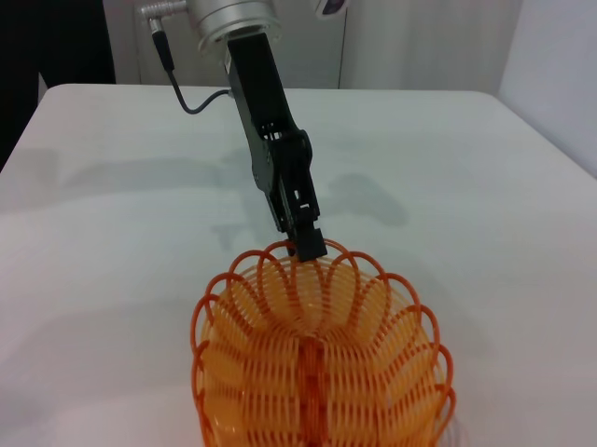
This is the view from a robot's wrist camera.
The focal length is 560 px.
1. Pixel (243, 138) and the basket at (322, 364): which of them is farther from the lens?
pixel (243, 138)
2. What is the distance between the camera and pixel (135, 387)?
336 mm
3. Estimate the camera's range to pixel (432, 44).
1014 mm
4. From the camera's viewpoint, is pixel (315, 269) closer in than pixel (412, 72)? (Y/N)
Y
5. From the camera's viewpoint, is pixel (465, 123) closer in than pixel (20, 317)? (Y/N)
N
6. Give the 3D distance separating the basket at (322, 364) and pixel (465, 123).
496 mm
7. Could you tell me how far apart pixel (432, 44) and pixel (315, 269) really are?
769 mm
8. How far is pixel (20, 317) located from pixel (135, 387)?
102 mm
